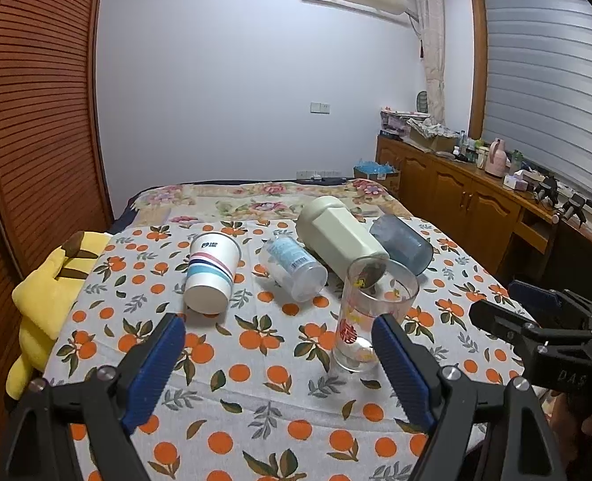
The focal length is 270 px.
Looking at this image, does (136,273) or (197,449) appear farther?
(136,273)

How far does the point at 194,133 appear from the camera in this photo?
194.4 centimetres

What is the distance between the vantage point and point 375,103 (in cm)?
219.4

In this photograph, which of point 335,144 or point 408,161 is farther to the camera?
point 335,144

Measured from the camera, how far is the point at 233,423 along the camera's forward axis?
0.189m

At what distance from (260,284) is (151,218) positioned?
875mm

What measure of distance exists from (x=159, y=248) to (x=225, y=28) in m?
2.039

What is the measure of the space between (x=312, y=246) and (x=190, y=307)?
0.192 meters

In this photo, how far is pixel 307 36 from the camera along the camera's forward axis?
5.764 ft

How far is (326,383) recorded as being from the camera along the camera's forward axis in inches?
9.26

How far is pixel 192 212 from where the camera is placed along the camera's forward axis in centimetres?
111.9

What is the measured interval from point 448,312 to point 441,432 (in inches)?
13.23

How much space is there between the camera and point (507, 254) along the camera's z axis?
1.176m

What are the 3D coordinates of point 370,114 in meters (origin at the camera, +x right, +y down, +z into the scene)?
(0.697, -1.146, 2.236)

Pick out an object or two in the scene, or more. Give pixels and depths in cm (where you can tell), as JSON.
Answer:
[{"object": "table", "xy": [259, 414], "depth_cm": 20.0}, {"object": "yellow plush toy", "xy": [47, 298]}, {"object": "floral-covered bed", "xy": [246, 201], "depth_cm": 129.4}, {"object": "blue-grey cup", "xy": [402, 243], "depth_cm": 38.8}, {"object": "cream faceted tumbler", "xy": [339, 237], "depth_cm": 35.5}, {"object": "cluttered wooden cabinet", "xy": [459, 188], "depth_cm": 148.4}]

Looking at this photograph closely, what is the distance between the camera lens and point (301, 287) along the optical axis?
0.319 meters

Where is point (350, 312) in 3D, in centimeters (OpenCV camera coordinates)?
(4.4, 5.8, 21.0)

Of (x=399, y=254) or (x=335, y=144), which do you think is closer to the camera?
(x=399, y=254)
